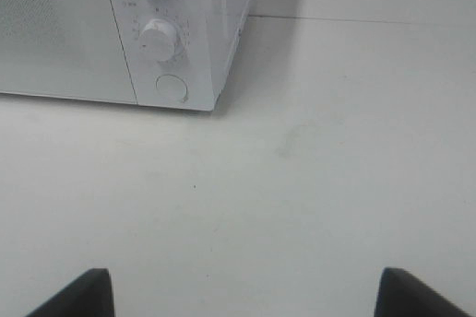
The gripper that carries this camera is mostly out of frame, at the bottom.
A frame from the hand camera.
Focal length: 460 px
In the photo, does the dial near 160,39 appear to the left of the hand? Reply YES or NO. YES.
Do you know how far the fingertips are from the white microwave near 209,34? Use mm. 396 millimeters.
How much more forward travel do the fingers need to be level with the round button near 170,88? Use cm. 42.2 centimeters.
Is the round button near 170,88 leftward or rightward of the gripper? Left.
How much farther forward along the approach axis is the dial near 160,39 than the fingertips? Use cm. 37.3 centimeters.
